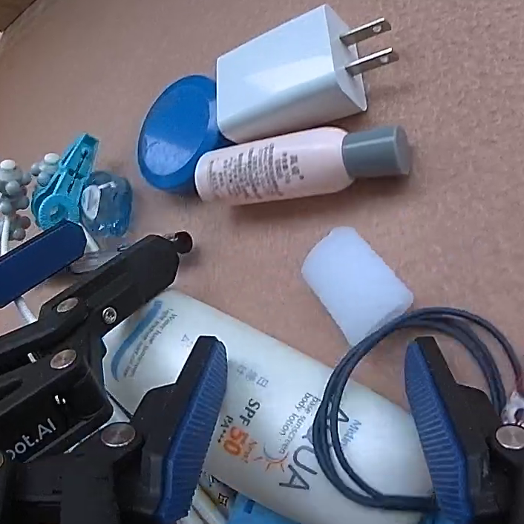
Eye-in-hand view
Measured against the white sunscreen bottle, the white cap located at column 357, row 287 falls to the right in the image.
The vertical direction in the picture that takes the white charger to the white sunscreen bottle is down.
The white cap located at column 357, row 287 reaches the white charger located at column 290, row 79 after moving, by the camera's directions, 2 cm left, 6 cm up and 1 cm forward.
